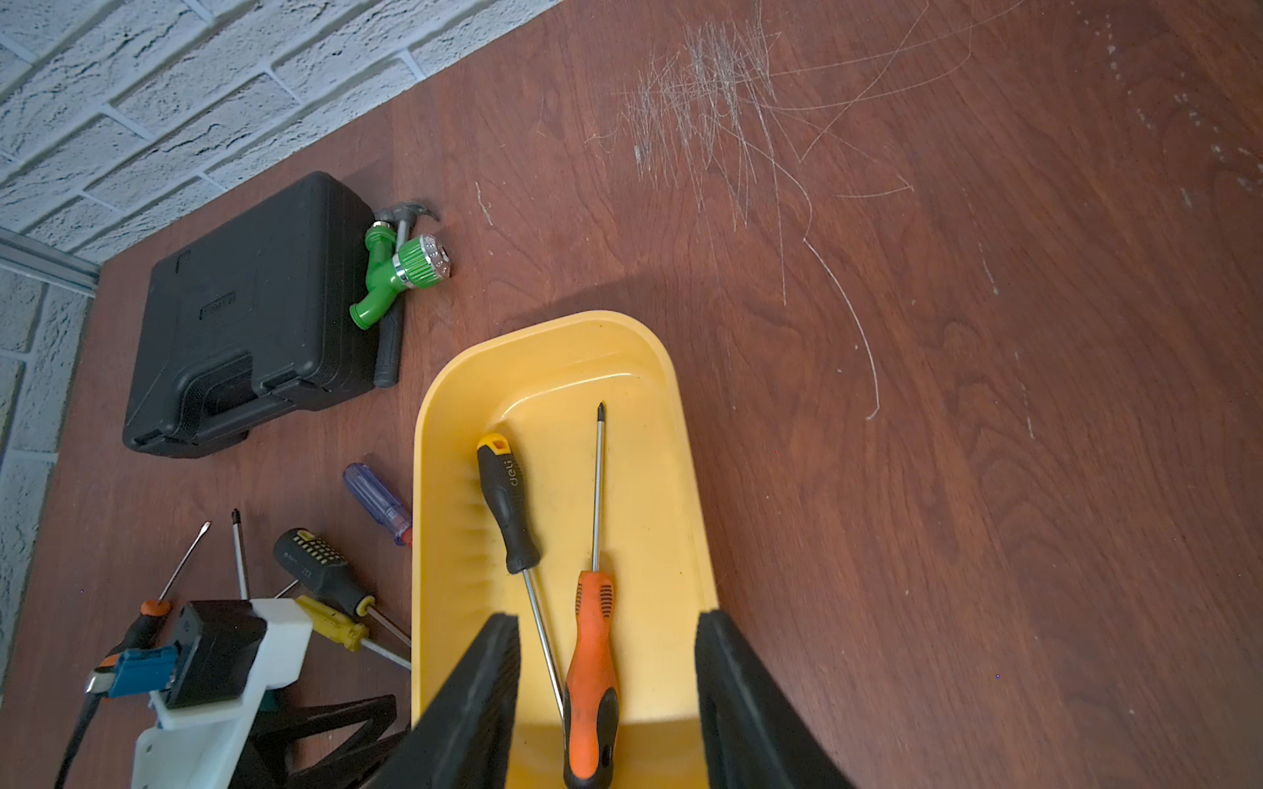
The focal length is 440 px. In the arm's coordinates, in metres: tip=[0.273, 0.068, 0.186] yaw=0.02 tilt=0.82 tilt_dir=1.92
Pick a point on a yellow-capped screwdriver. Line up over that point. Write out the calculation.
Yellow-capped screwdriver: pixel (510, 504)
Spot straight below the gripper: (694, 586)
Offset right in the image ≈ -0.124 m
Offset up in the image ≈ 0.036 m
Image right, in the arm's axes = (cos(yaw), sin(yaw)) = (cos(0.02), sin(0.02)) = (1.000, 0.020)
Image up, in the arm's axes = (-sin(yaw), cos(yaw)) = (-0.020, 1.000)
Move = offset right * image right + offset up * image up = -0.124 * (1.000, 0.020) + 0.036 * (-0.020, 1.000) = (-0.125, 0.034) m
Target = tip + move = (0.273, 0.068) + (-0.125, 0.034) = (0.148, 0.102) m
Length of the move = sqrt((-0.125)^2 + 0.034^2) = 0.130 m
Lined up before the move (within 0.02 m)? 0.130 >= 0.02, so no
